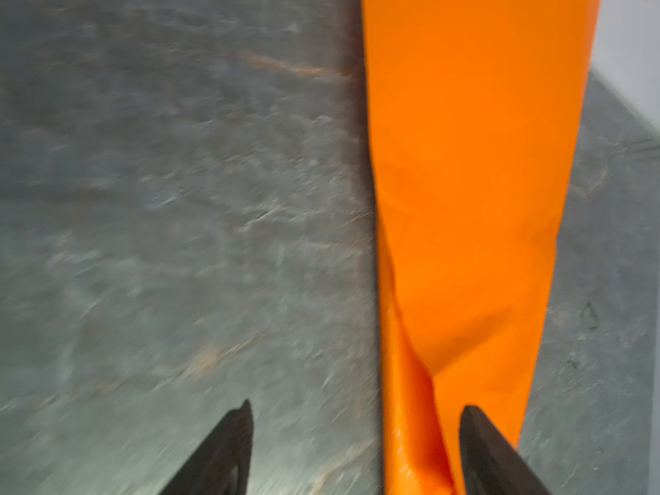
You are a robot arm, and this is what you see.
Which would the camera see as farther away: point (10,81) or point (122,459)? Between point (10,81) and point (122,459), the one lying at greater depth is point (122,459).
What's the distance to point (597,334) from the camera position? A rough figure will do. The depth of point (597,334) is 44 centimetres.
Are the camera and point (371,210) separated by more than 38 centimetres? no
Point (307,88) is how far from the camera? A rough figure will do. The camera sees point (307,88) at a depth of 23 centimetres.
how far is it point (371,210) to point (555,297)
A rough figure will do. Taking depth into account, point (371,210) and point (555,297) are 27 centimetres apart.
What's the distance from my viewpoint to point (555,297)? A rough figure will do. From where the picture was taken, point (555,297) is about 38 centimetres away.
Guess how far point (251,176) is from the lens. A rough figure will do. By my estimate, point (251,176) is 21 centimetres from the camera.
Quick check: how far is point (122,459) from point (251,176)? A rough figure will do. distance from point (122,459) to point (251,176) is roughly 15 centimetres
